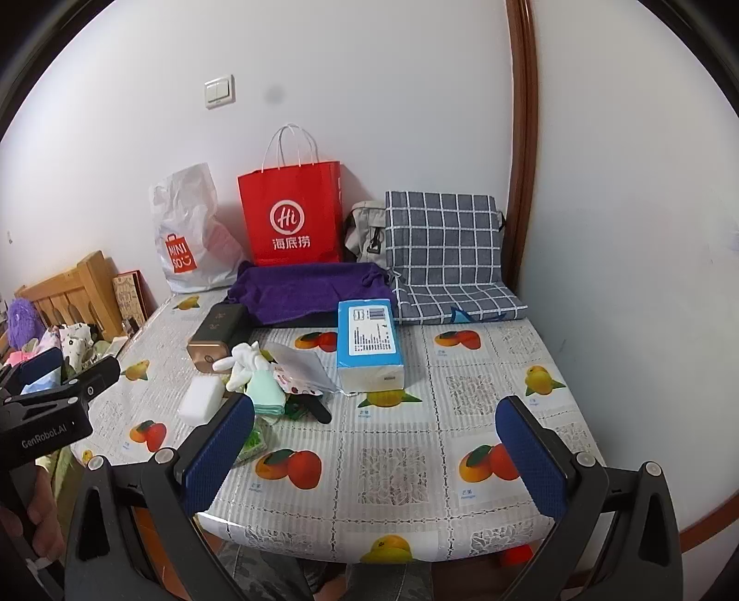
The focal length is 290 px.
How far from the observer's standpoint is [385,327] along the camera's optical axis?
0.431 metres

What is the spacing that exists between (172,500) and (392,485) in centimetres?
28.8

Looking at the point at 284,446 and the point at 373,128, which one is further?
the point at 373,128

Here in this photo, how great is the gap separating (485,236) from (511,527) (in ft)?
1.907

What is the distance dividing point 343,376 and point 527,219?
0.677m

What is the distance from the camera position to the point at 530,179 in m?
0.633

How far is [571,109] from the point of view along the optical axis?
0.394 m

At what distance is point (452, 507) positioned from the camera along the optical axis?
9.94 inches

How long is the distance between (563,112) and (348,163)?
0.566 meters

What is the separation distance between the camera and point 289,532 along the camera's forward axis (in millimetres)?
229

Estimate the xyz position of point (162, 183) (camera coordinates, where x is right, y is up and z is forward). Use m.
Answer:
(-0.487, 0.299, 0.463)

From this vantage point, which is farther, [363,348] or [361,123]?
[361,123]

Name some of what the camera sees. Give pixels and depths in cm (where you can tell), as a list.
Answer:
- checked cushion [444,250]: 61.2 cm
- blue tissue box [368,342]: 40.4 cm
- purple towel [312,289]: 64.2 cm
- white glove [243,361]: 37.0 cm
- folded mint cloth [266,393]: 33.7 cm
- clear pouch [303,365]

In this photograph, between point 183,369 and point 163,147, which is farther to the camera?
point 163,147

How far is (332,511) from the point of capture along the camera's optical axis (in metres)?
0.255

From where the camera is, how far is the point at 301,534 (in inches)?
9.02

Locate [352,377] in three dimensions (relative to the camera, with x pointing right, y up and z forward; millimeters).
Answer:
(-32, -86, 380)

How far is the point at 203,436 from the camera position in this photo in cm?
7.3
